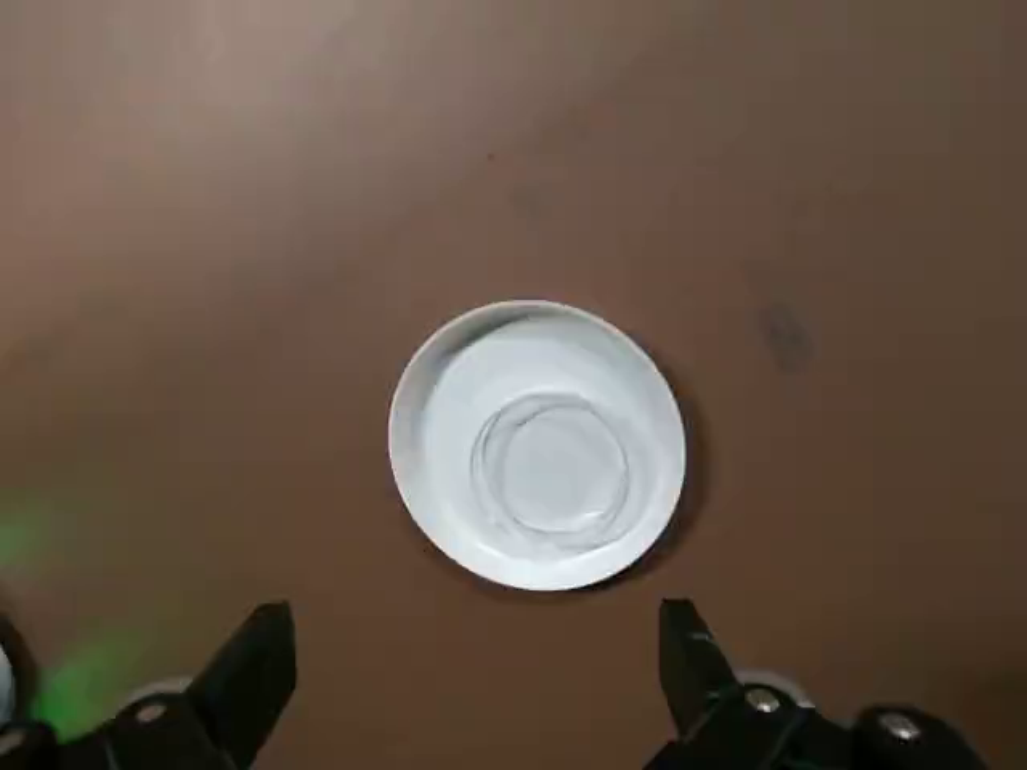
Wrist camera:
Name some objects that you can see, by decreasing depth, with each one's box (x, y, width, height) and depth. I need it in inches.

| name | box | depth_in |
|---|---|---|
| clear plastic lid | [472, 393, 159, 159] | 15.6 |
| white bowl | [388, 300, 297, 290] | 15.5 |

